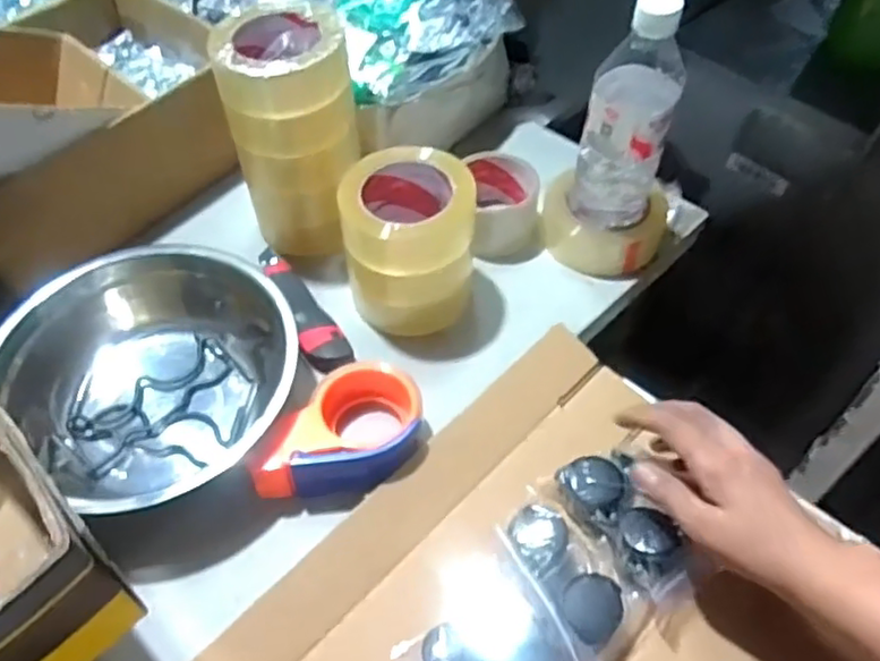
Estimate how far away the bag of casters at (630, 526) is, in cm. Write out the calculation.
Edges: (579, 457), (672, 592)
Real span parallel to the image plane ~ 11.9 cm
Span in pixels = sqrt((672 - 579)**2 + (592 - 457)**2) = 164 px
Focal length ~ 730 px
Depth = focal length * real span / span in pixels = 730 * 11.9 / 164 = 53.0 cm
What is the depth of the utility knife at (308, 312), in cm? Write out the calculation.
Edges: (262, 251), (339, 367)
Real span parallel to the image plane ~ 12.7 cm
Span in pixels = sqrt((339 - 262)**2 + (367 - 251)**2) = 139 px
Depth = focal length * real span / span in pixels = 730 * 12.7 / 139 = 66.7 cm
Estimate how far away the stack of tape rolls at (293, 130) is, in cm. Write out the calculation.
Edges: (269, 3), (319, 259)
Real span parallel to the image plane ~ 23.5 cm
Span in pixels = sqrt((319 - 269)**2 + (259 - 3)**2) = 261 px
Depth = focal length * real span / span in pixels = 730 * 23.5 / 261 = 65.7 cm
